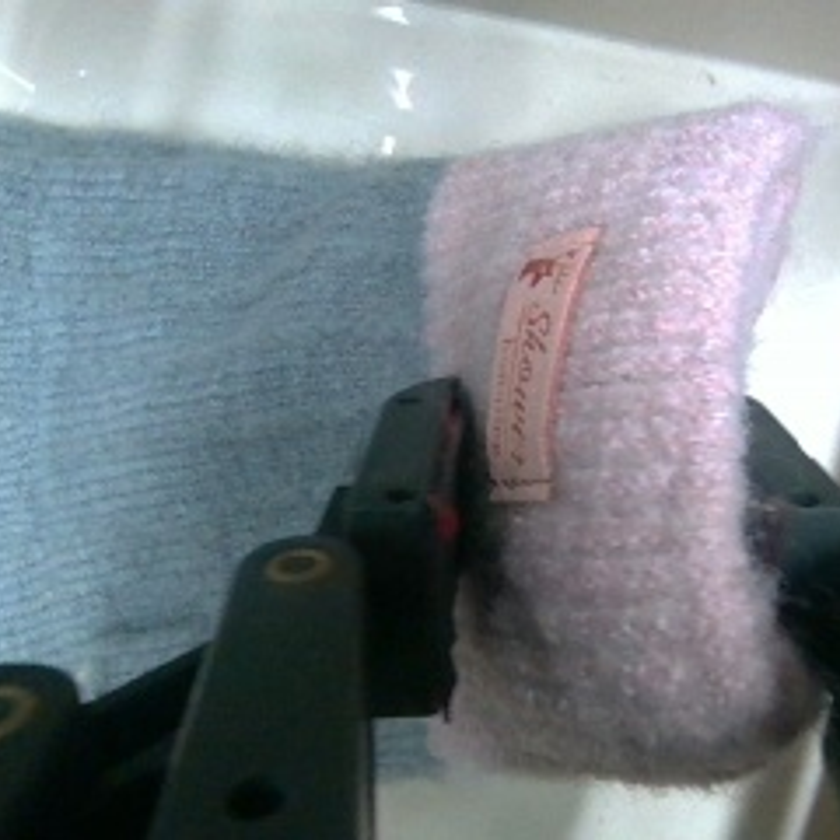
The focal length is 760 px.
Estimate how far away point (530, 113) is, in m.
0.138
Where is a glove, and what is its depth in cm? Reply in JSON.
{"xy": [649, 418], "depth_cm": 8.2}
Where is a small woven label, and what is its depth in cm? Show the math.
Location: (544, 358)
Opposite edges: (507, 503), (557, 238)
Apparent size = √((557 − 507)² + (503 − 238)²) = 270 px
Actual size ≈ 3.2 cm
Depth = focal length × actual size ÷ apparent size = 760 × 3.2 ÷ 270 = 9.0 cm
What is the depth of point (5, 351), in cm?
12.9
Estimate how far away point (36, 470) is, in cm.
13.0
